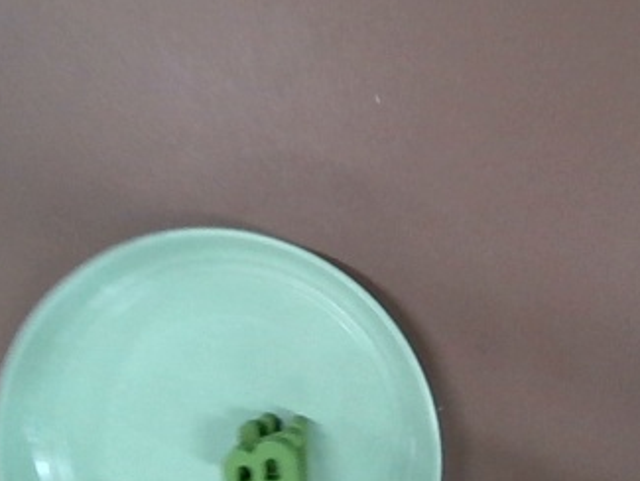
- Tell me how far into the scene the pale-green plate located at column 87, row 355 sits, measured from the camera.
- 36.7 cm
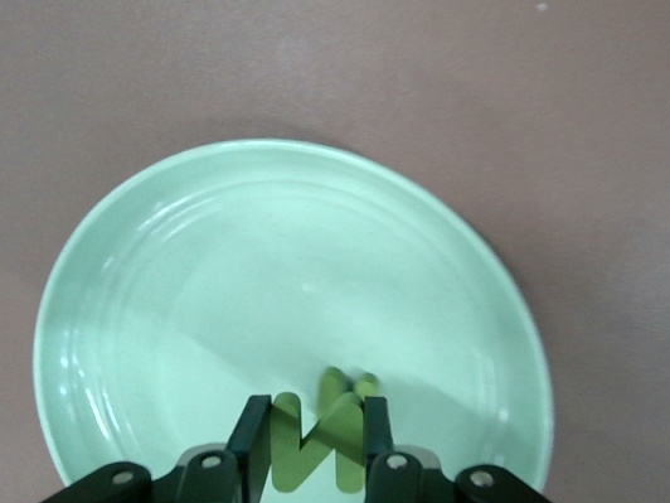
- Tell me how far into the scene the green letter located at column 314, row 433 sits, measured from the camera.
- 15.4 cm
